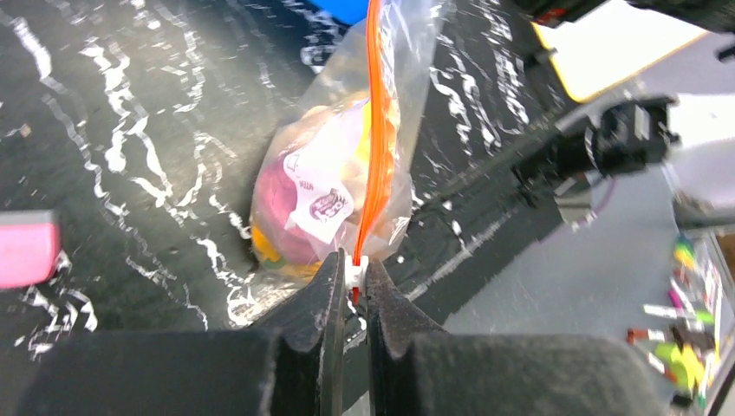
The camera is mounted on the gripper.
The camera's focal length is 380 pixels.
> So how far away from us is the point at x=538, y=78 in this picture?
roughly 0.561 m
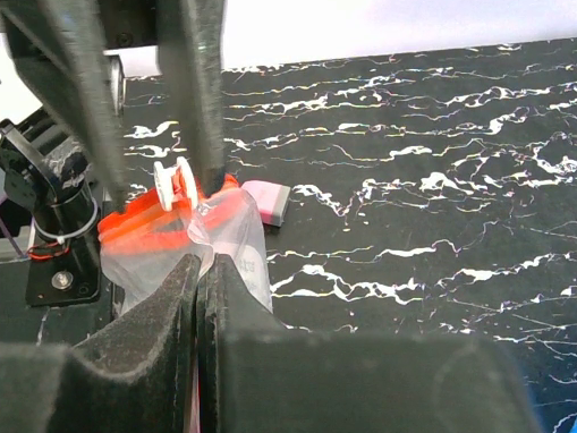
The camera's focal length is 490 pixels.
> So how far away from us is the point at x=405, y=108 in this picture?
roughly 0.664 m
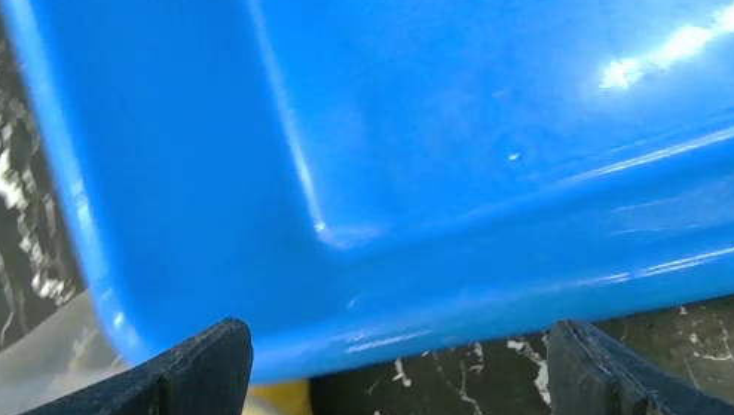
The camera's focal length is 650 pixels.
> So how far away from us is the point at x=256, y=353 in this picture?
roughly 0.231 m
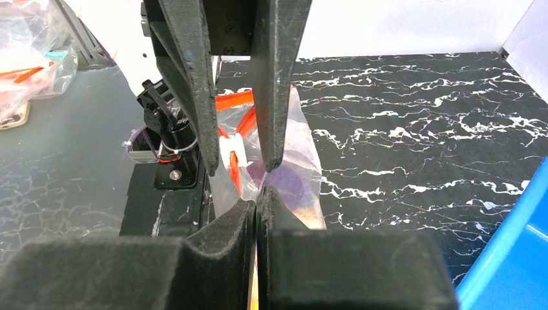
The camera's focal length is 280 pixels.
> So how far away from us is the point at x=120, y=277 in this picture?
roughly 0.030 m
